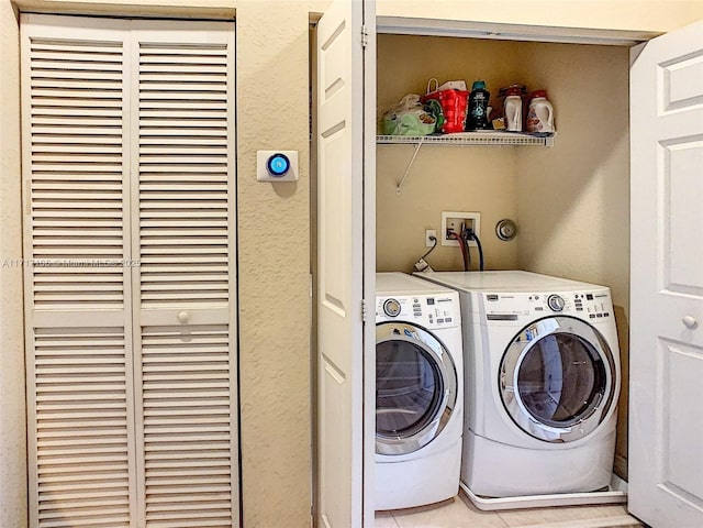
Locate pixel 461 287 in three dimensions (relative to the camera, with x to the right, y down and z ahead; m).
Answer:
(0.46, 0.10, 2.58)

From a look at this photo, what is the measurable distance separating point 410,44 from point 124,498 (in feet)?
7.85

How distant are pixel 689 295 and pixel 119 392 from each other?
6.57ft

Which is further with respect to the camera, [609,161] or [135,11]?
[609,161]

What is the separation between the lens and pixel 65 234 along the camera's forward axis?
6.91 ft

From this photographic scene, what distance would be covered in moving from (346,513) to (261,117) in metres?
1.29

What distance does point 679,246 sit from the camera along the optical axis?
2195 millimetres

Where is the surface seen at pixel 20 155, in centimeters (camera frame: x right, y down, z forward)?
(-110, -36, 208)

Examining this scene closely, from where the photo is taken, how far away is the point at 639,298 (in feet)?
7.81

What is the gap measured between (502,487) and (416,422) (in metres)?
0.47

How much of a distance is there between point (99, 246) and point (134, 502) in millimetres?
903

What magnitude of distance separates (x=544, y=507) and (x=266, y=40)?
2.12m

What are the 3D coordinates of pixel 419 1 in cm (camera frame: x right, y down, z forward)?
(23, -88, 210)

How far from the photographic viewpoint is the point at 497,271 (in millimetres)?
3260

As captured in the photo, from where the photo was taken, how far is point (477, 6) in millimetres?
2133

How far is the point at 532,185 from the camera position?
3184 millimetres

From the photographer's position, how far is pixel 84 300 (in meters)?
2.13

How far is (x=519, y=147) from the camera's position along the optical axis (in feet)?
10.7

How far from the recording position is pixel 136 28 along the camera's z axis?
2.09 metres

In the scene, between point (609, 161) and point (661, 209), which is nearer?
point (661, 209)
